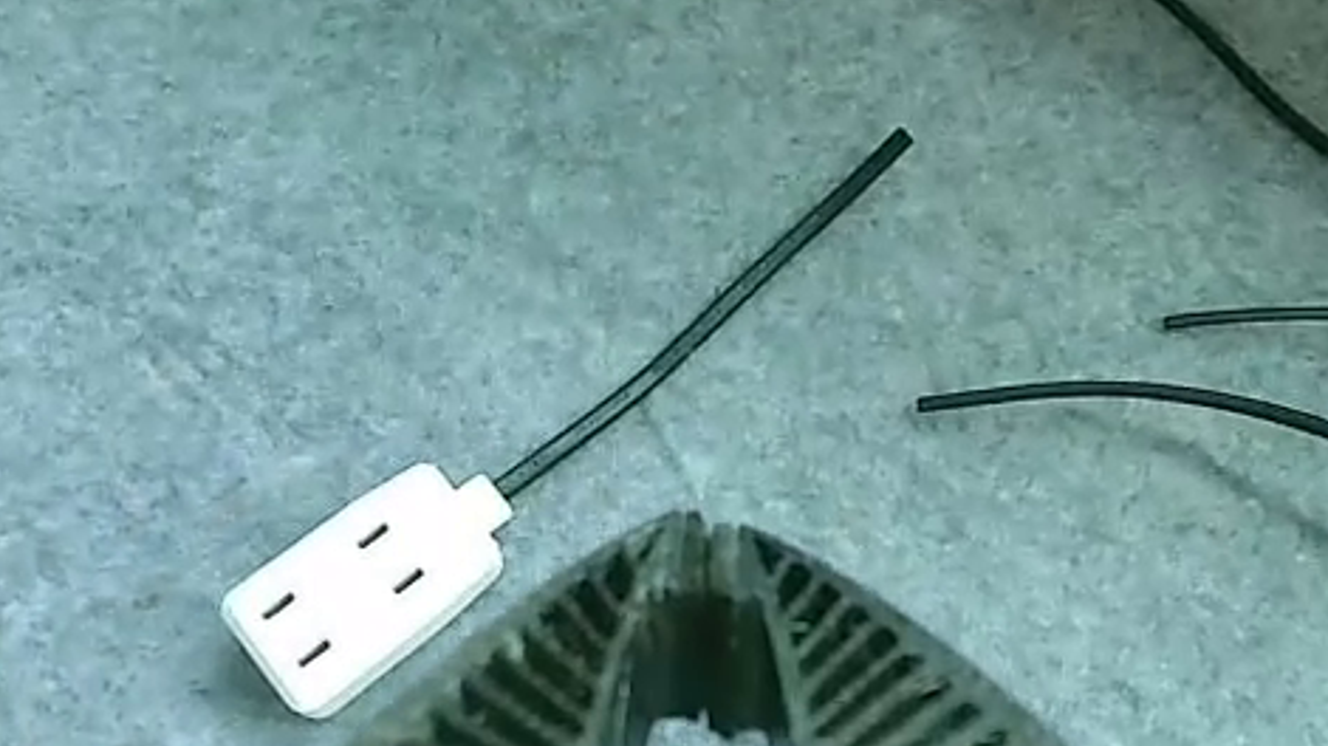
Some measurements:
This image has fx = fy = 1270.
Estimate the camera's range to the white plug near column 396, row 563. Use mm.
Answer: 257 mm.
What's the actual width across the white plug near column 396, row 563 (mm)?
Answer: 31 mm.
